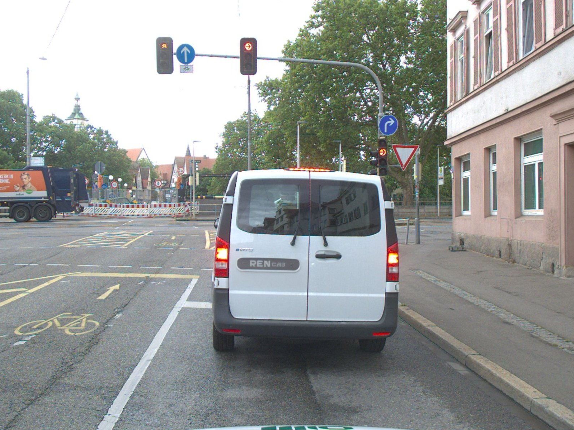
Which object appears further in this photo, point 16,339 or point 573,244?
point 573,244

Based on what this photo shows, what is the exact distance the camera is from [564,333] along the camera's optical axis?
7144 mm

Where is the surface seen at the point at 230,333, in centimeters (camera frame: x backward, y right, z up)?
(-533, -53, -104)

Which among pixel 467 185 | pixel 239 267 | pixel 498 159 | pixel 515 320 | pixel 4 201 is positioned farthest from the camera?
pixel 4 201

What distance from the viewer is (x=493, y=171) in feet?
53.4

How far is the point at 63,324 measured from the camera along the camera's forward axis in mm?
7295

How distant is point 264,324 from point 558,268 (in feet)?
28.6

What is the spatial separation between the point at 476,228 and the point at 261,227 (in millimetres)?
12992

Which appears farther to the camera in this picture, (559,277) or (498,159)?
(498,159)

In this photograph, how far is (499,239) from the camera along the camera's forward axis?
15.3 meters

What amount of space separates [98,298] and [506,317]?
6184mm

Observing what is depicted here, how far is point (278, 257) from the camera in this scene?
5445mm

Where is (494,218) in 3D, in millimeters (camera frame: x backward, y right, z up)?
(-15702, 5582, -99)

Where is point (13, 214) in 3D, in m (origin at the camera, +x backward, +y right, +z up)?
(-38.04, -18.11, 0.03)

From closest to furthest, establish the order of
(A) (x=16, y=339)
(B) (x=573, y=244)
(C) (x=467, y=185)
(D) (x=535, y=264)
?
(A) (x=16, y=339)
(B) (x=573, y=244)
(D) (x=535, y=264)
(C) (x=467, y=185)

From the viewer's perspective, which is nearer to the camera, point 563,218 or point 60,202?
point 563,218

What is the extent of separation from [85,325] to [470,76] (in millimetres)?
13994

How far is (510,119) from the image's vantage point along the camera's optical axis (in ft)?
47.0

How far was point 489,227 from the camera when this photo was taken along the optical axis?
1613cm

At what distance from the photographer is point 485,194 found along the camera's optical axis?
16304mm

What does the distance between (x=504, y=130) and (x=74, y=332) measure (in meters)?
11.9

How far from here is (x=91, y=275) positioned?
38.6 ft

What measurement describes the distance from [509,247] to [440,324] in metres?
8.16
